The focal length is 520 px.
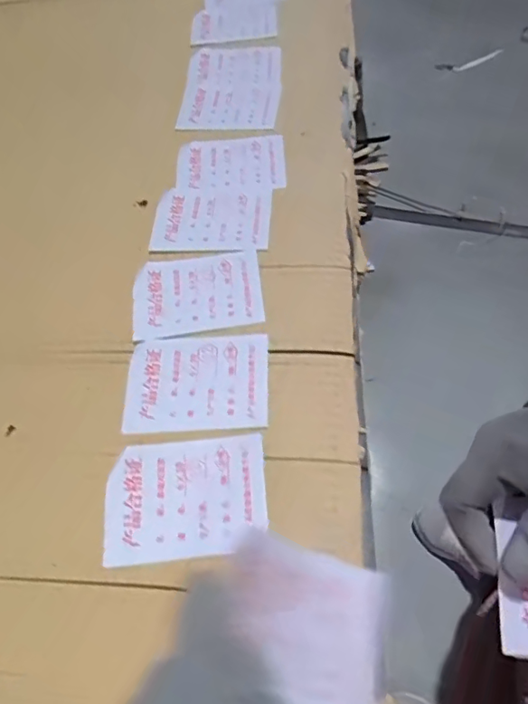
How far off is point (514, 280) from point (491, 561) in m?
1.405

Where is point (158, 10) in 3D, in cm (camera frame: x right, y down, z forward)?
(-13.8, -44.6, 67.6)

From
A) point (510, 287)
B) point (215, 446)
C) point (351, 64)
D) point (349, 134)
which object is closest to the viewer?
point (215, 446)

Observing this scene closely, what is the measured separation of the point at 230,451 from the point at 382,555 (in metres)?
0.887

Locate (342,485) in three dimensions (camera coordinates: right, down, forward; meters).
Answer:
(0.050, 0.085, 0.331)

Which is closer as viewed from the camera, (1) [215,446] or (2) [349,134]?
(1) [215,446]

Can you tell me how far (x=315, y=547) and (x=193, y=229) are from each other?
286mm

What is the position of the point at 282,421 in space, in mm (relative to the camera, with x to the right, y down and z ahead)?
(13, 48, 358)

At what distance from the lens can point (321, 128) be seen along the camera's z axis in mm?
503

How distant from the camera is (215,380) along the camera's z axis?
1.248 ft

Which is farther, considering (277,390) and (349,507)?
(277,390)

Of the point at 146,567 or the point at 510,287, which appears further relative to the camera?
the point at 510,287

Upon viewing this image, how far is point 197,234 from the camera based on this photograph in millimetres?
456

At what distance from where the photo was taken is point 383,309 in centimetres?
160.3

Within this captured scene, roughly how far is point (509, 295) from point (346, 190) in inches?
48.77

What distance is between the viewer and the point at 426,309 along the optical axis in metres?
1.581

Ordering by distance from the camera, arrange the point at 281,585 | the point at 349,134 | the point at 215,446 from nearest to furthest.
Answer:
the point at 281,585 < the point at 215,446 < the point at 349,134

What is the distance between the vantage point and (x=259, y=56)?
57.9cm

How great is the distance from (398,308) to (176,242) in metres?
1.245

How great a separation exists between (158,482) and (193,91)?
0.423 metres

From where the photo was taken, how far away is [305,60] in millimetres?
554

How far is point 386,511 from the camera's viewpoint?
3.795ft

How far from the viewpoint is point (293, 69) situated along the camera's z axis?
546 mm
